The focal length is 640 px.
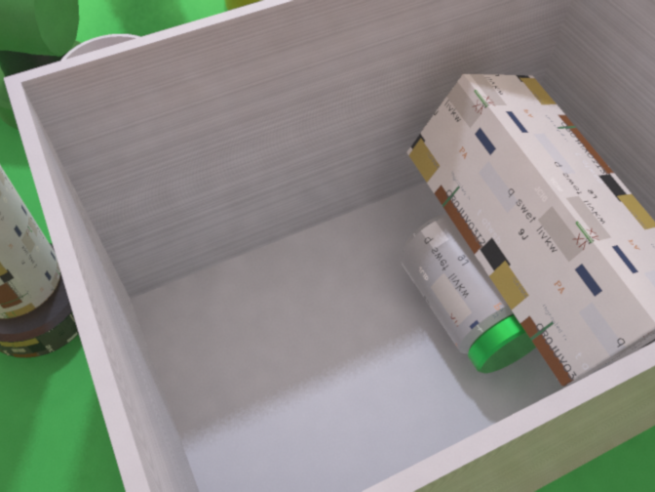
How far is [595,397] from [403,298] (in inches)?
10.68

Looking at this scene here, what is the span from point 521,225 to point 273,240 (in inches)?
8.12

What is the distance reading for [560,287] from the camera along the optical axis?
38.1 centimetres

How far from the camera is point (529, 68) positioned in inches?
19.73

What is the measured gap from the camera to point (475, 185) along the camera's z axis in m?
0.42

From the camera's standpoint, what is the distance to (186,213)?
0.45 metres

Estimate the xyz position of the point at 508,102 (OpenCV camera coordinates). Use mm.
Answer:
(118, -94, 420)

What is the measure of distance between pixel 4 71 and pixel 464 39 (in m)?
0.41

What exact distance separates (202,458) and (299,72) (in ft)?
0.85

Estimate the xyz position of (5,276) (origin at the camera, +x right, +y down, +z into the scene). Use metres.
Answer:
(-0.209, 0.020, 0.406)

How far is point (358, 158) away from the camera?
1.602 feet

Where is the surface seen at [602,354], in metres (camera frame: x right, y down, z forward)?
(0.156, 0.062, 0.365)

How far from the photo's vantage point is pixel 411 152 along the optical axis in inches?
18.31

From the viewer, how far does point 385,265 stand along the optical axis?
0.51 m

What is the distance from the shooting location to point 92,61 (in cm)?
32.2

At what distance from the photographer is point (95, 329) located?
23.6 cm

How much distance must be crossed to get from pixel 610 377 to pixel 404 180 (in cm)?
33.2

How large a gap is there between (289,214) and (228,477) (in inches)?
7.90
